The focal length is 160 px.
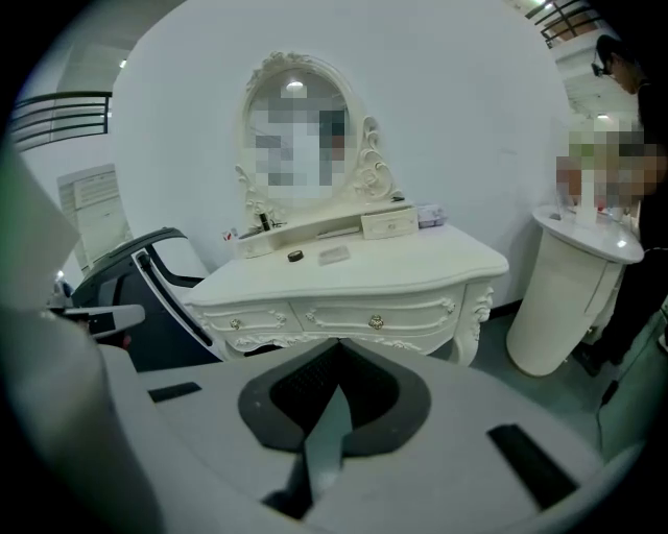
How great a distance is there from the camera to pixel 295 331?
41.3 cm

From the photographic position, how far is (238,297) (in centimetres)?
36.8

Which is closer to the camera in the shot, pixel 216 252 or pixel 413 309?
pixel 413 309

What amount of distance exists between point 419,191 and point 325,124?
452 mm

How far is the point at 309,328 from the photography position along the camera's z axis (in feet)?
1.304

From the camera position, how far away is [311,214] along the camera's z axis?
0.638 metres

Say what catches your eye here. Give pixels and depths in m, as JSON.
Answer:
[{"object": "table", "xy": [418, 260], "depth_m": 0.321}]

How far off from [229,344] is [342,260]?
2.009 ft

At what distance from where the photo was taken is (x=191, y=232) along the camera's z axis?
2.467 ft

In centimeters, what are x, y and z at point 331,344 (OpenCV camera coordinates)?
(-0.4, 5.2, 9.4)

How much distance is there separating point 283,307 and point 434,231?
19.06 inches

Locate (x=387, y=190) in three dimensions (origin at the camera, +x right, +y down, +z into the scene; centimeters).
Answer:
(19.0, -27.4, 54.8)

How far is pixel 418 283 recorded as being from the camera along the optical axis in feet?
0.857

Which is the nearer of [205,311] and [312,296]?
[312,296]

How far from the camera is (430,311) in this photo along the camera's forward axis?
0.925 ft

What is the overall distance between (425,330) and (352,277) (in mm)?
201

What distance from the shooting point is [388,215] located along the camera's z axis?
0.447m
